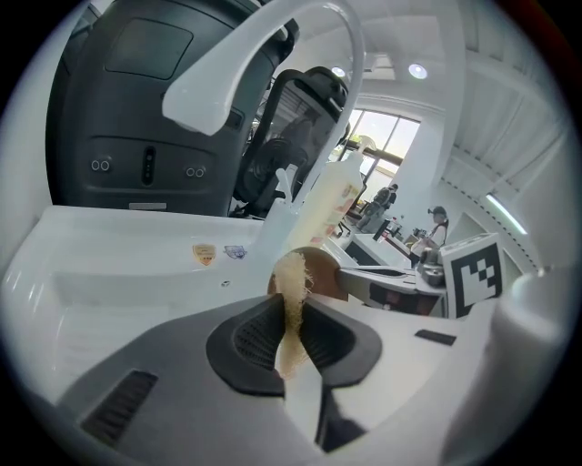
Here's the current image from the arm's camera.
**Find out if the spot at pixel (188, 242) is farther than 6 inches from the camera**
yes

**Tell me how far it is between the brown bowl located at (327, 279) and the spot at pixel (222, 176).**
The Euclidean distance from the brown bowl located at (327, 279) to the spot at pixel (222, 176) measures 15.5 inches.

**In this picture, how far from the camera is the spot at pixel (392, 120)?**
Relative to the camera, the spot at pixel (392, 120) sits at a depth of 132.8 inches.

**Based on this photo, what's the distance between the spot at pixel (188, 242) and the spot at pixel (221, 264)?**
A string stretched from the spot at pixel (188, 242) to the spot at pixel (221, 264) would measure 2.7 inches.

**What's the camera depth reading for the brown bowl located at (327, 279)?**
Looking through the camera, the brown bowl located at (327, 279) is about 6.8 inches away.

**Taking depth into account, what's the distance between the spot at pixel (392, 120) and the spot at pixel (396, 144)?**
The distance separating the spot at pixel (392, 120) and the spot at pixel (396, 144) is roughly 39.0 inches.

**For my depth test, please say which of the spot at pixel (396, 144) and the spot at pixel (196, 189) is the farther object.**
Given the spot at pixel (396, 144) and the spot at pixel (196, 189), the farther one from the lens is the spot at pixel (396, 144).

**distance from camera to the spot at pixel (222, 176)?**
From where the picture was taken, the spot at pixel (222, 176) is about 14.8 inches away.

